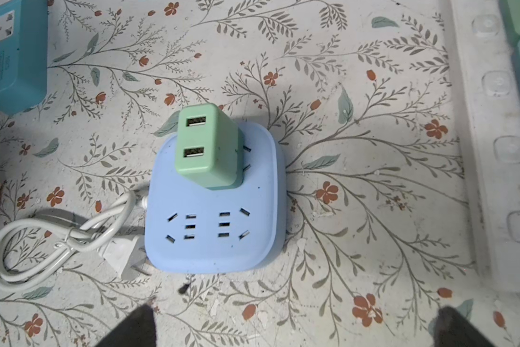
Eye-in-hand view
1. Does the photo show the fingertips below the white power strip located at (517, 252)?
Yes.
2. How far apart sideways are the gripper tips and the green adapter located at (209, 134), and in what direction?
1.9 in left to line up with the green adapter located at (209, 134).
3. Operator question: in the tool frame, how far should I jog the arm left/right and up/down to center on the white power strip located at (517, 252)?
The alignment correction needed for the white power strip located at (517, 252) in the gripper's own frame is 4.8 in right and 1.6 in down.
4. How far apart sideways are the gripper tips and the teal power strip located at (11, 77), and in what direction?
10.5 in left to line up with the teal power strip located at (11, 77).
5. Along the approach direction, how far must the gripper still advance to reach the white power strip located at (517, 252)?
2.6 in forward.
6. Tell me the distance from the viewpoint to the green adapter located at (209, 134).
7.3 in.
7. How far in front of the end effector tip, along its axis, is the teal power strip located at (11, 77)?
9.4 in.
